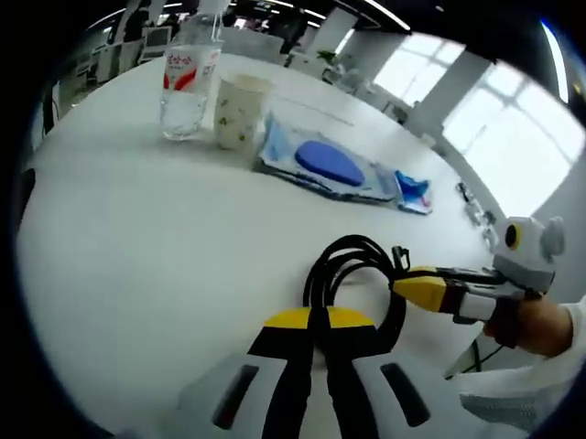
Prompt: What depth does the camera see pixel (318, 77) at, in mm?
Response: Around 2440 mm.

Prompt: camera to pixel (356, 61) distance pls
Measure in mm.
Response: Around 3589 mm.

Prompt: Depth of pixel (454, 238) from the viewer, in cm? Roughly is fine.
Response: Around 39 cm.

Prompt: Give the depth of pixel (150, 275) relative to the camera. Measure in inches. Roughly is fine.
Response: Around 4 in.

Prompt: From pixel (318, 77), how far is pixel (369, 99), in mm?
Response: Around 956 mm.

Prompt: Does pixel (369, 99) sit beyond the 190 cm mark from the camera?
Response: Yep.

